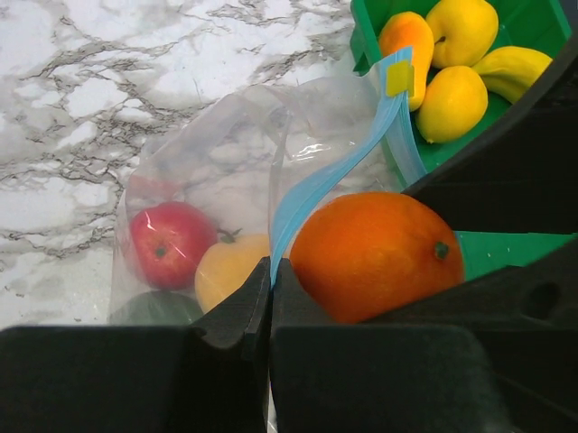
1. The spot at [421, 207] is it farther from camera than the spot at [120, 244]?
nope
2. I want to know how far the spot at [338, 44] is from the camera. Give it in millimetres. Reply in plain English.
From the lens, the spot at [338, 44] is about 418 millimeters away.
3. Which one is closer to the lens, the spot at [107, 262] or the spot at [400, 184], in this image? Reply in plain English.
Looking at the spot at [107, 262] and the spot at [400, 184], what sits nearer the lens is the spot at [107, 262].
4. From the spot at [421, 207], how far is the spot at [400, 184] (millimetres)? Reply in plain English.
The actual distance between the spot at [421, 207] and the spot at [400, 184] is close to 252 millimeters.
